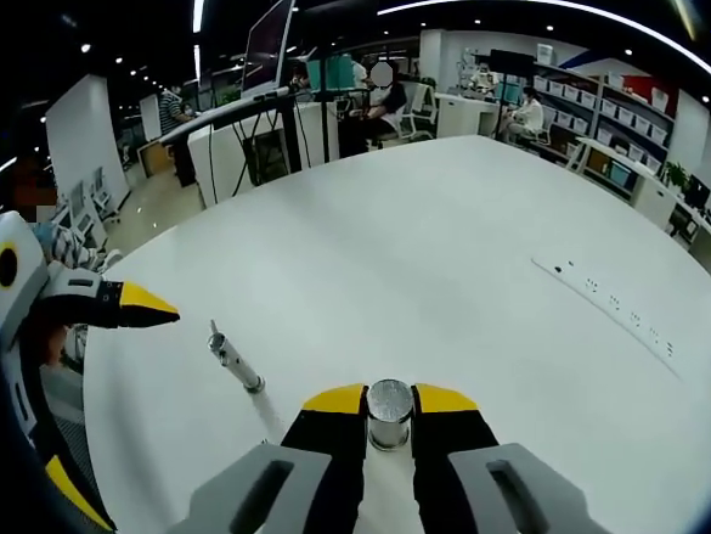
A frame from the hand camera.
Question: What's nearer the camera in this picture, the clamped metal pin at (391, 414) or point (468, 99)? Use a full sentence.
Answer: The nearer to the camera, of the clamped metal pin at (391, 414) and point (468, 99), is the clamped metal pin at (391, 414).

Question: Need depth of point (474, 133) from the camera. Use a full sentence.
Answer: In camera coordinates, point (474, 133) has a depth of 9.1 feet.

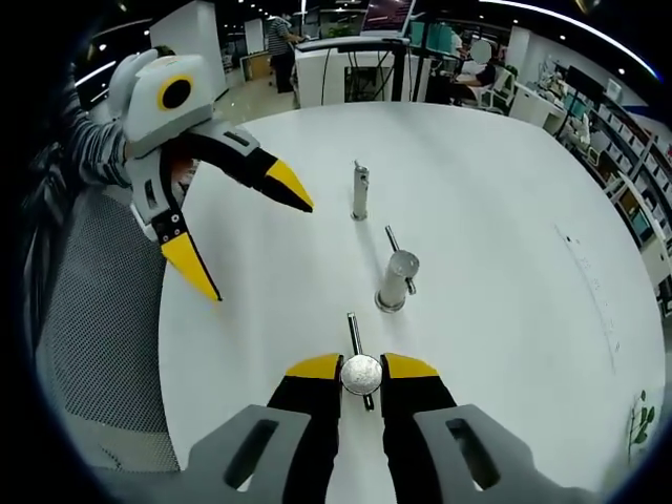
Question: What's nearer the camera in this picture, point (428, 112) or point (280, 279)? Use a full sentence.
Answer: The nearer to the camera, of point (428, 112) and point (280, 279), is point (280, 279).

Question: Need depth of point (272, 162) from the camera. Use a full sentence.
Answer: In camera coordinates, point (272, 162) has a depth of 0.5 feet.

